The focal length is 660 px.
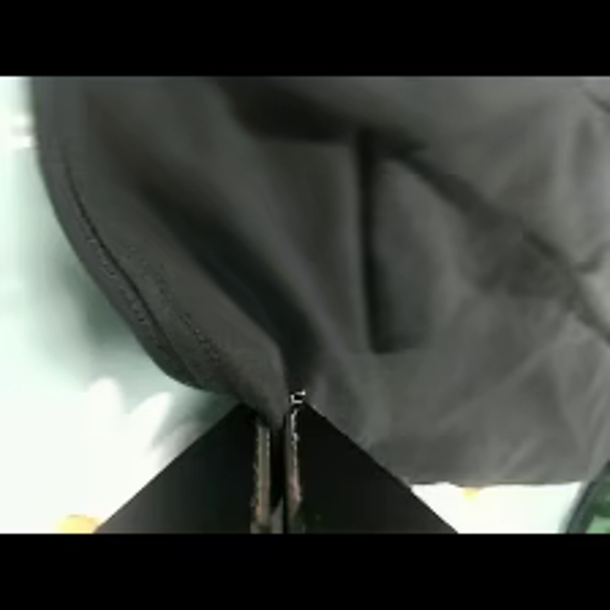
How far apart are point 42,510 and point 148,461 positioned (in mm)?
35

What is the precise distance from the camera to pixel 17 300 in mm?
156

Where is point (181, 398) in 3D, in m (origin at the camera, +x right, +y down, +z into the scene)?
(-0.033, 0.026, 0.208)

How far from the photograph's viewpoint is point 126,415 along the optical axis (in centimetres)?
19.3

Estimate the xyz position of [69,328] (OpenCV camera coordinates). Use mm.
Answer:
(-56, 3, 169)

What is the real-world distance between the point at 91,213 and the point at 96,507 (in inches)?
3.58

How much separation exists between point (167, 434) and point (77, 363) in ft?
0.150

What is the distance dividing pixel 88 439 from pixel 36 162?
0.079m

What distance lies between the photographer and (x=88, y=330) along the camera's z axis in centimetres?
17.4

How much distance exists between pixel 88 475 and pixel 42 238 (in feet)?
0.240

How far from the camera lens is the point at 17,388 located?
0.537ft

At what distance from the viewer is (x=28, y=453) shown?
173 millimetres

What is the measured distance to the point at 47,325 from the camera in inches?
6.47

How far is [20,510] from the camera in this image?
17.6cm

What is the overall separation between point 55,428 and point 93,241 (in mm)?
54

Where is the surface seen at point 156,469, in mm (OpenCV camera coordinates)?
(-41, 49, 209)

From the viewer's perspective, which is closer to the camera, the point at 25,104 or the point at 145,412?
the point at 25,104

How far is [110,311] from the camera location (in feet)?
0.581

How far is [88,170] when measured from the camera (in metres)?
0.158

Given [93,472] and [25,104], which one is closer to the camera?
[25,104]
